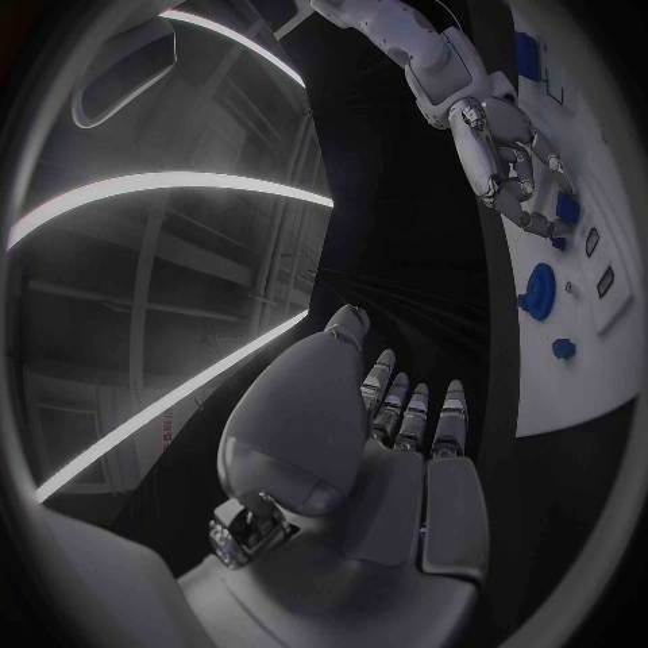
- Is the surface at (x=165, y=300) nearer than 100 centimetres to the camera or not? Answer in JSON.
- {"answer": false}
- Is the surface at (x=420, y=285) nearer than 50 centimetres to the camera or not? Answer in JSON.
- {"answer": false}
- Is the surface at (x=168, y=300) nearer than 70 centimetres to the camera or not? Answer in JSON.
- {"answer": false}
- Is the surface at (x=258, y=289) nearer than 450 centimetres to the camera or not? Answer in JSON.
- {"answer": true}
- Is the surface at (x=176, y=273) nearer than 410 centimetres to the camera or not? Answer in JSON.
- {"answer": true}
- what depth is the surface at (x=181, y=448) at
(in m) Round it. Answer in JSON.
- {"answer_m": 0.65}
